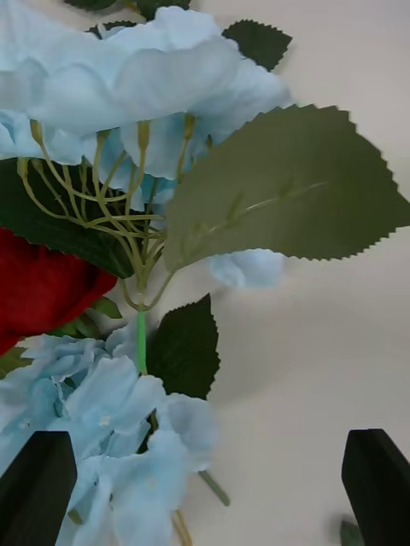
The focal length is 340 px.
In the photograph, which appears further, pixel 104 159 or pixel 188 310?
pixel 188 310

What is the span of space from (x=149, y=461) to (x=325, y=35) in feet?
0.789

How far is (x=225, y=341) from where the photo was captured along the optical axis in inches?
9.89

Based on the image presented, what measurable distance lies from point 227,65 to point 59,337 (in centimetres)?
18.1

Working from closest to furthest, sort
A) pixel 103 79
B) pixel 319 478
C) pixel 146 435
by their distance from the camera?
pixel 103 79, pixel 146 435, pixel 319 478

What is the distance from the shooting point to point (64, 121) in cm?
10.4

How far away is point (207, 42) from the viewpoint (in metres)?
0.088

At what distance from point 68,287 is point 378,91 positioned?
0.213 meters

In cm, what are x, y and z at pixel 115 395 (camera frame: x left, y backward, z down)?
(4.0, -15.8, 5.7)

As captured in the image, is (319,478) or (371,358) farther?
(319,478)

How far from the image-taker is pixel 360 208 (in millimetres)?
131

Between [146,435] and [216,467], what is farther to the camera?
[216,467]

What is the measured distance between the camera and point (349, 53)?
7.54 inches

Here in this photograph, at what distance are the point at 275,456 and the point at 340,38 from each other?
32.0cm

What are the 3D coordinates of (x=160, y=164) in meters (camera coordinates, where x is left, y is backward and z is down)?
(0.016, -0.132, -0.043)

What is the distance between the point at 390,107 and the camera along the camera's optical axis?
0.672 ft

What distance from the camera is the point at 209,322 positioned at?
20.3 cm

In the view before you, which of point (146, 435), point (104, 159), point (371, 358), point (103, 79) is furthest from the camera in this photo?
point (371, 358)

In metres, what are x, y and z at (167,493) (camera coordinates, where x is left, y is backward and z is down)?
(0.014, -0.140, 0.093)

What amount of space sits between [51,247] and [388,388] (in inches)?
11.42

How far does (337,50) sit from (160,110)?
149 mm

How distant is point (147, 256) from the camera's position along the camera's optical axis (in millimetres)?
168

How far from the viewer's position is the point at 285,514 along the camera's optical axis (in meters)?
0.332
